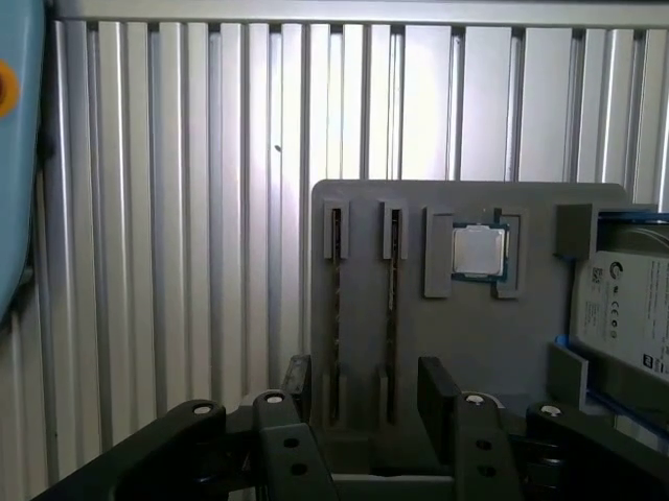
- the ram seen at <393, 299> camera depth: 268 millimetres
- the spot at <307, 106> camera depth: 269 millimetres
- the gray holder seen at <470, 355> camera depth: 275 millimetres
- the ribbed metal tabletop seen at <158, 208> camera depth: 274 millimetres
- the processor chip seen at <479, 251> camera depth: 261 millimetres
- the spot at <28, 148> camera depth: 242 millimetres
